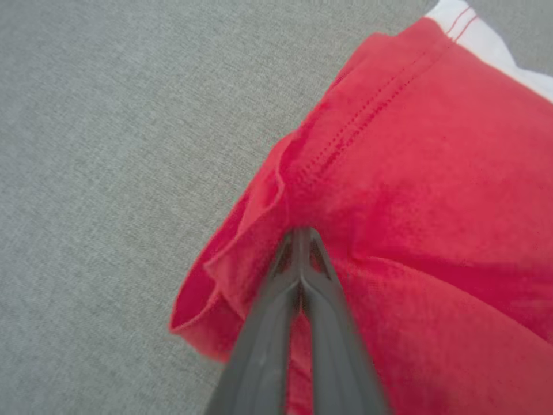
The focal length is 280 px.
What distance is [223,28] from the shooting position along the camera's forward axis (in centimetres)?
16.6

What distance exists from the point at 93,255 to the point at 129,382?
0.060 m

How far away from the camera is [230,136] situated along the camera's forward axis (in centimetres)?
14.5

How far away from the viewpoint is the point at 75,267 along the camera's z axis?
14.0cm

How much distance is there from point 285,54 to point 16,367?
0.205 meters

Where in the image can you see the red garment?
(460,189)

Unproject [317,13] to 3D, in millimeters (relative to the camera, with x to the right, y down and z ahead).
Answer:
(24, -110, 163)

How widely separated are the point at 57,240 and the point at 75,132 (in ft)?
0.187

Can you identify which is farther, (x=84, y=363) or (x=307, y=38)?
(x=307, y=38)

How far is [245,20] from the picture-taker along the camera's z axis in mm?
167

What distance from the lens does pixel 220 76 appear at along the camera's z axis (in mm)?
156

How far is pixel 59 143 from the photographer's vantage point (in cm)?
15.9

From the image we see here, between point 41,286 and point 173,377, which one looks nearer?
point 173,377

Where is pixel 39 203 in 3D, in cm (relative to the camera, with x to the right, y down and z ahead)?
(-11.8, -0.2, 15.2)

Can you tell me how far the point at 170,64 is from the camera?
6.41 inches

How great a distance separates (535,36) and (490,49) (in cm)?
3.2

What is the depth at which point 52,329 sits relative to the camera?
0.136 metres
